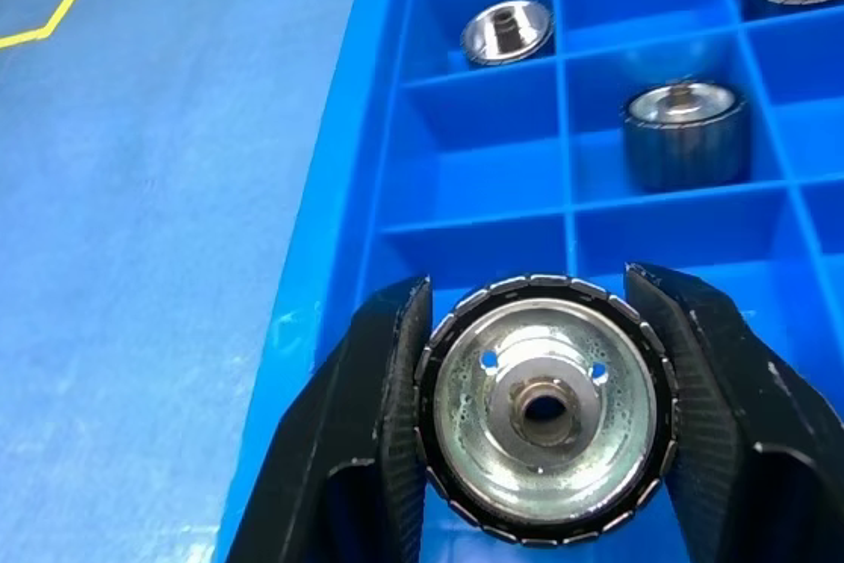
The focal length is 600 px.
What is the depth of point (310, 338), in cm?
12.5
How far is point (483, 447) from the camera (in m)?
0.088
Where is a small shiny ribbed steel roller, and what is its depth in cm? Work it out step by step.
Position in the image: (685, 127)
Edge pixels: (624, 140), (749, 128)
Size in the image = √((749 - 624)² + (140 - 128)²) = 126 px
True size ≈ 3.4 cm
Depth = focal length × true size / size in the image = 600 × 3.4 / 126 = 16.2 cm
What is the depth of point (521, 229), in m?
0.156
